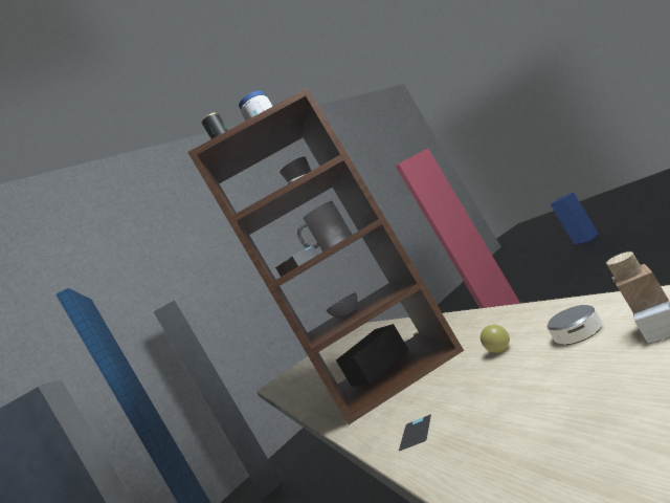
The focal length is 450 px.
(1) the depth at the can at [575, 325]? A rough figure will do. Say it as you would aloud.
Solution: seventy-five centimetres
(2) Determine whether the cube at [642, 290] or the box at [296, 260] is closer to the camera.
Solution: the cube
(3) does the camera sit more than 60 centimetres from the bowl at [343, 307]
Solution: yes
(4) Could you check which is nearer to the camera, point [470, 311] or point [76, 430]?
Solution: point [470, 311]
(5) Estimate how far from the lens point [383, 491] is. A rough figure will do. Say it as you would aloud.
Solution: one hundred ninety-eight centimetres
(6) Does point [260, 454] lie farther from the camera than point [213, 133]?
Solution: yes
(7) The can at [575, 325] to the bowl at [343, 307], how far? A rough figure will do. Say it as you would aloud.
Solution: fifty-six centimetres
(8) Point [315, 495] is further than point [369, 375] by how much? A rough figure will do. Say it as you would aloud.
Solution: one hundred seventeen centimetres
